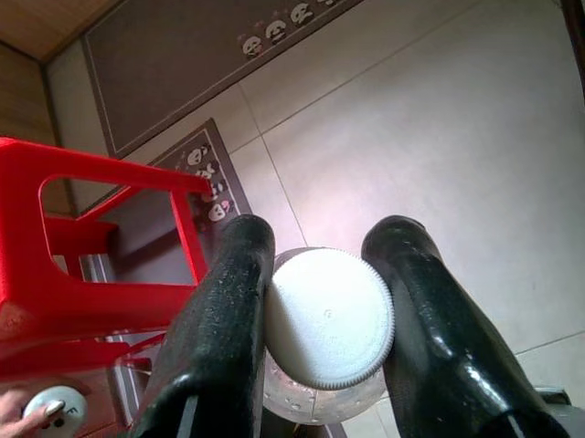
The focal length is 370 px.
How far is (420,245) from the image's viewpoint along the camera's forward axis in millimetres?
79

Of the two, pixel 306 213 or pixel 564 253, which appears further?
pixel 306 213

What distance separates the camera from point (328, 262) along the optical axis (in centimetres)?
7.9

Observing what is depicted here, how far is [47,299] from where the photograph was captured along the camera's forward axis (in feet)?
1.538

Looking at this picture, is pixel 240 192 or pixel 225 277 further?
pixel 240 192

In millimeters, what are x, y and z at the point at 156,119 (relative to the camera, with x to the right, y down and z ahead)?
(-373, -260, 989)

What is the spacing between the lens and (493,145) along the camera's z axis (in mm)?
654

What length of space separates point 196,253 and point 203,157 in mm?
263

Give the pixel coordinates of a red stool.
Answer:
(82,307)

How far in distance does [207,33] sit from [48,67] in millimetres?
617

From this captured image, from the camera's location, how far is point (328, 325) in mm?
73

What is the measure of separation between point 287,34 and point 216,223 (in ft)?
1.549

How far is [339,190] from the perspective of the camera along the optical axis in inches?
29.78

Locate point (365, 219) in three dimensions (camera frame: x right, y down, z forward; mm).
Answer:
(133, 6, 725)

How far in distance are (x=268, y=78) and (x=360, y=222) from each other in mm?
410

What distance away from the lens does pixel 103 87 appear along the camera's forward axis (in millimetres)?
1087

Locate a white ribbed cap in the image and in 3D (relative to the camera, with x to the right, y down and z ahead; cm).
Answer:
(329,316), at (0.6, 2.0, 7.3)

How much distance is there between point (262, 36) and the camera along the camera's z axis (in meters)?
0.893

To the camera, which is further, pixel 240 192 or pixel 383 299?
pixel 240 192
